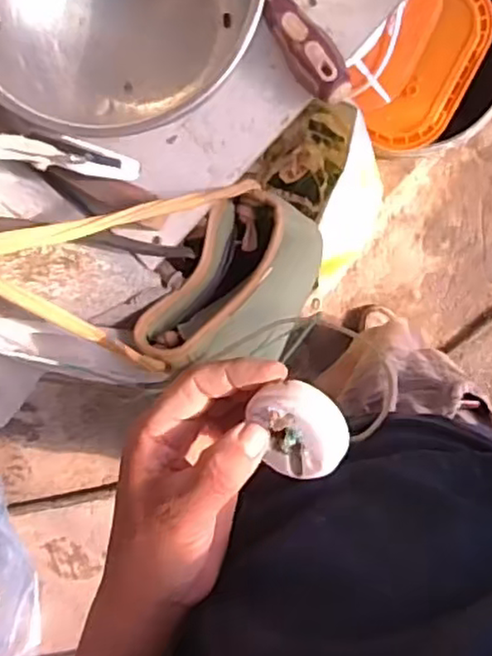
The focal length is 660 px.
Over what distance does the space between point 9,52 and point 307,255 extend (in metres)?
0.304

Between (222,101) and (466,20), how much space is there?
520 mm

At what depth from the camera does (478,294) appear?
141.6 cm

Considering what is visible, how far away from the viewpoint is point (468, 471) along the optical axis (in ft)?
1.313

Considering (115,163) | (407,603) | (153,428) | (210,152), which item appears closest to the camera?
(407,603)

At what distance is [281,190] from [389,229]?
611 millimetres

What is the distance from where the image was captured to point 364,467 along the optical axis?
404 millimetres

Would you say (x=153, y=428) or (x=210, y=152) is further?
(x=210, y=152)

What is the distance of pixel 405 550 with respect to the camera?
1.143 ft

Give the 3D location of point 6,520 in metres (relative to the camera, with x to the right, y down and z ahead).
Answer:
(-0.492, 0.400, 1.445)

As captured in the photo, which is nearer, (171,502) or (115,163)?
(171,502)

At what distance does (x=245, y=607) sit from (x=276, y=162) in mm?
600

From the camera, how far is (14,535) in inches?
57.94

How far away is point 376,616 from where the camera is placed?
31.6 cm

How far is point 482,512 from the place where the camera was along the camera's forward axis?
0.362 metres

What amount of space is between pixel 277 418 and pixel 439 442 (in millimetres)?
161

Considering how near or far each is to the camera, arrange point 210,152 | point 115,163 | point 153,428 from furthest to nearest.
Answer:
point 210,152 → point 115,163 → point 153,428

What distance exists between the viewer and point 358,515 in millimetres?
378

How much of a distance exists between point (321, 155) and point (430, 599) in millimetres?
624

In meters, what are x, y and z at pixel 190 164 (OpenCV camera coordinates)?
(-0.039, -0.118, 0.480)

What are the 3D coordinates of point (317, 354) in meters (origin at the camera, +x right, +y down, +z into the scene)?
(0.162, 0.057, 1.451)

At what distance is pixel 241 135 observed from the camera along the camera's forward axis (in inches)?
18.83
